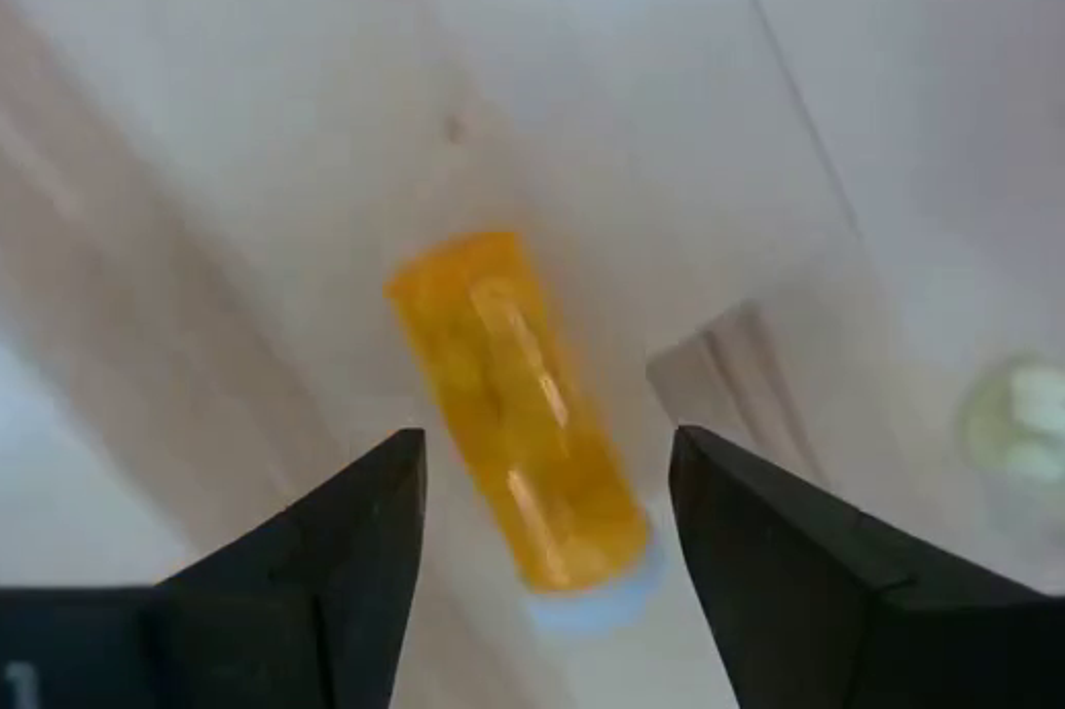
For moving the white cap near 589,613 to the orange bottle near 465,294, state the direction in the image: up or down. Up
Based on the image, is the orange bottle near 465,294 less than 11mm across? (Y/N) N
